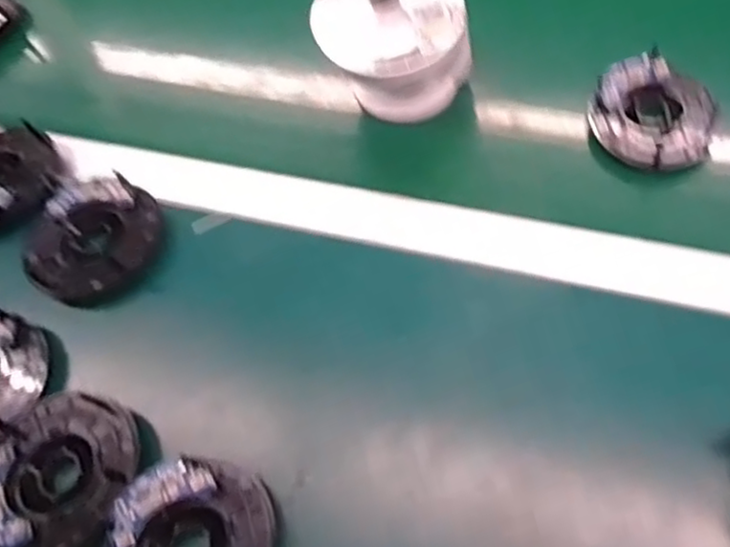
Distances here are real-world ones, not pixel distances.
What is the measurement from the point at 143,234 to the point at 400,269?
0.206 metres

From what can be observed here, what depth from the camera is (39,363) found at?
52.9 centimetres

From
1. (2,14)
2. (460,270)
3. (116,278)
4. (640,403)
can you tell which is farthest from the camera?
(2,14)

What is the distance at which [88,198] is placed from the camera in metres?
0.572

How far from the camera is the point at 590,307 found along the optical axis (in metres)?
0.445

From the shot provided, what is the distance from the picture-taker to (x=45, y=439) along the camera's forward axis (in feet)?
1.631

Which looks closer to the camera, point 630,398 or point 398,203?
point 630,398

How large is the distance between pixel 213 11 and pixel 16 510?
0.687 m

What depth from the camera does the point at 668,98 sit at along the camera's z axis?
0.507m

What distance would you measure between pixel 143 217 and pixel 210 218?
0.164 ft

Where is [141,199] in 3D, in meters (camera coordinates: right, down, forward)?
(-0.173, -0.061, 0.564)

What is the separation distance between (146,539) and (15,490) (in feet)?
0.317

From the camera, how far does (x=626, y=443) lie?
1.379 ft

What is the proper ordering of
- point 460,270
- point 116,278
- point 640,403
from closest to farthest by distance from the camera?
point 640,403
point 460,270
point 116,278

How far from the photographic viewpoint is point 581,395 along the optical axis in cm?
43.4

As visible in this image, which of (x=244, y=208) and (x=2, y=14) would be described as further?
(x=2, y=14)

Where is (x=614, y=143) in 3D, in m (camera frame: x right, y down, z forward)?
(0.197, -0.102, 0.489)

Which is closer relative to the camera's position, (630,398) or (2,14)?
(630,398)

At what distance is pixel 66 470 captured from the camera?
49.2cm

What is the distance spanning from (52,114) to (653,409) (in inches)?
28.08

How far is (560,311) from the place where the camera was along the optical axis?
0.450 m

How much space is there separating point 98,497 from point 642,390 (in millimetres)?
359

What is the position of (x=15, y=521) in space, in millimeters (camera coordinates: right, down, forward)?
(-208, 151, 461)
